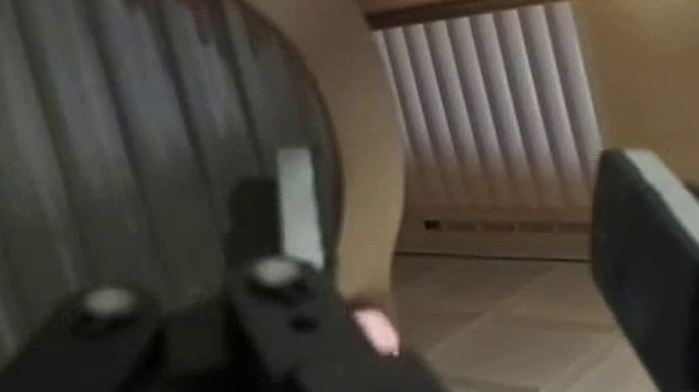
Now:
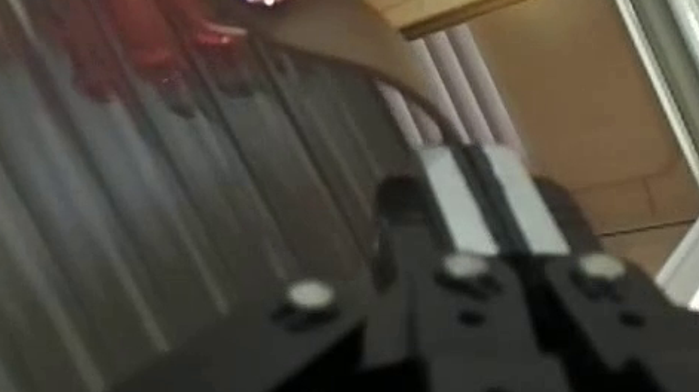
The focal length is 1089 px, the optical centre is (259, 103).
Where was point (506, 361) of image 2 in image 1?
on the gripper
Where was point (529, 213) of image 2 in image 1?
[695, 220]
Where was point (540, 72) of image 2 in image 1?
[643, 75]
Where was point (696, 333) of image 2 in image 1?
on the gripper
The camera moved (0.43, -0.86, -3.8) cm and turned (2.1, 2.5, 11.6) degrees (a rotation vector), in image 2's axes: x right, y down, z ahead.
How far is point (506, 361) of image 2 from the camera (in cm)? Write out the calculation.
Match in image 1: it moves with the camera, so can't triangulate
Depth ≈ 10.5 cm
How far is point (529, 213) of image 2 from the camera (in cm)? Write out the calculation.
Match in image 1: (695, 220)
Lens distortion: small
With the camera's turn undone = (695, 220) rotated by (-2.1, -2.5, -11.6) degrees = (661, 174)
Disparity in x = 661 - 529 = 132 px
Pixels from centre = 661 - 259 = 402 px
Depth = (focal length × move right - pixels from centre × move ahead) / disparity = (1089 × 0.43 - 402 × (-3.8)) / 132 = (468.27 - (-1527.6)) / 132 = 1995.87 / 132 = 15.1 cm
